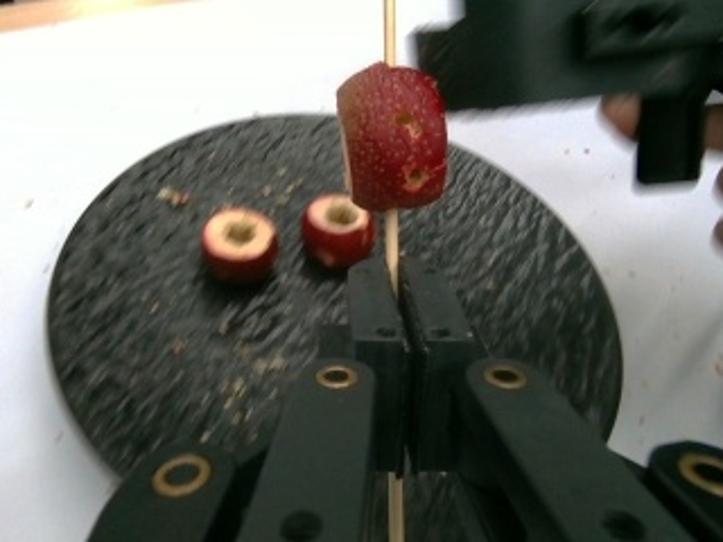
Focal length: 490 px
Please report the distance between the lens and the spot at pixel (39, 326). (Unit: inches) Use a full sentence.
The depth of the spot at pixel (39, 326) is 6.9 in.
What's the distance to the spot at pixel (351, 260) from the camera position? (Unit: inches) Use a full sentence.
The camera is separated from the spot at pixel (351, 260) by 7.9 in.
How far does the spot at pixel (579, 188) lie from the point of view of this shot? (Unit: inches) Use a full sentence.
The camera sees the spot at pixel (579, 188) at a depth of 11.4 in.
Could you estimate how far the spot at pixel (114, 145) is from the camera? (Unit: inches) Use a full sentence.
The z-distance from the camera to the spot at pixel (114, 145) is 9.9 in.
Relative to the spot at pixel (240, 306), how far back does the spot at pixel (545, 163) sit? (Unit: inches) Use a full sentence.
The depth offset of the spot at pixel (545, 163) relative to the spot at pixel (240, 306) is 4.7 in.
